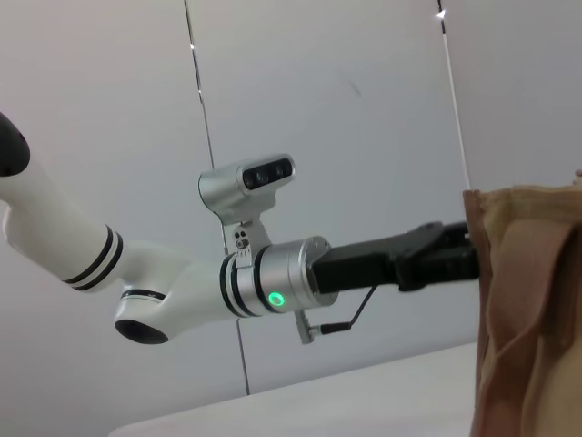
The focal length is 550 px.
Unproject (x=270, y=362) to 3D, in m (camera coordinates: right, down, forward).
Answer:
(-0.039, 0.209, 0.806)

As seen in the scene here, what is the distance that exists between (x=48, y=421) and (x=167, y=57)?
52.7 cm

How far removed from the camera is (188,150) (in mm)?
796

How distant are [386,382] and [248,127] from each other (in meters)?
0.413

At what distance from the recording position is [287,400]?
743 mm

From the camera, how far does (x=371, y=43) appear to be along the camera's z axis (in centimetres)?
86.6

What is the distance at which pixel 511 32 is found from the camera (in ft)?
2.480

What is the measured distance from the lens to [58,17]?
2.518 feet

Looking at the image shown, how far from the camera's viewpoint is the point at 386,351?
84.5 centimetres

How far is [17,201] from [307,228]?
47.3 centimetres

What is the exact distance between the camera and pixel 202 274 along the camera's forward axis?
1.554 ft

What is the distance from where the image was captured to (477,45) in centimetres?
82.7

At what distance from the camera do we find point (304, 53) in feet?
2.760

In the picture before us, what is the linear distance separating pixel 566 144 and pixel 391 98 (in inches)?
10.76

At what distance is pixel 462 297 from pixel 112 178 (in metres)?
0.559

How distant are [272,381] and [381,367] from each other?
162 mm

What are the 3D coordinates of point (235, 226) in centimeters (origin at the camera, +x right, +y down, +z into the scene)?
(-5.2, 0.5, 46.8)

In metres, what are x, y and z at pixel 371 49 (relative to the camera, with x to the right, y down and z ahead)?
(0.116, -0.266, 0.865)
